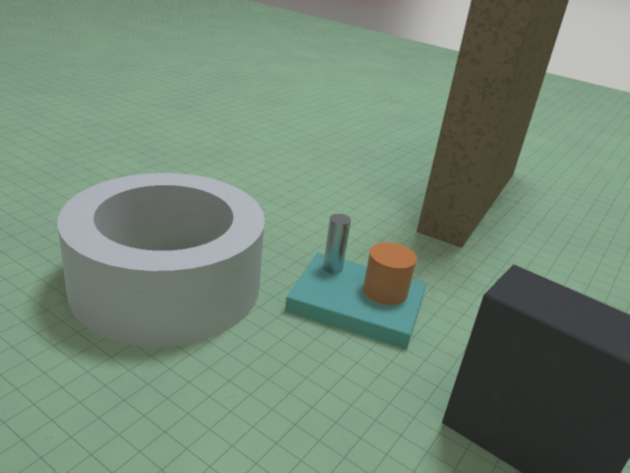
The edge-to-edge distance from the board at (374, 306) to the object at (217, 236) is 18 mm.
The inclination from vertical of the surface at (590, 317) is 90 deg.
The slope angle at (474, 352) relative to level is 90 deg.
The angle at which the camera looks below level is 30 deg.
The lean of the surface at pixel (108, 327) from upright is 0 deg.
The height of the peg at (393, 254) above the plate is 26 mm.
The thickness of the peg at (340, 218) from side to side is 13 mm.
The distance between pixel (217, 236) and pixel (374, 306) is 109 mm.
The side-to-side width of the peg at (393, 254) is 28 mm.
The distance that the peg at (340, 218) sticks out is 36 mm.
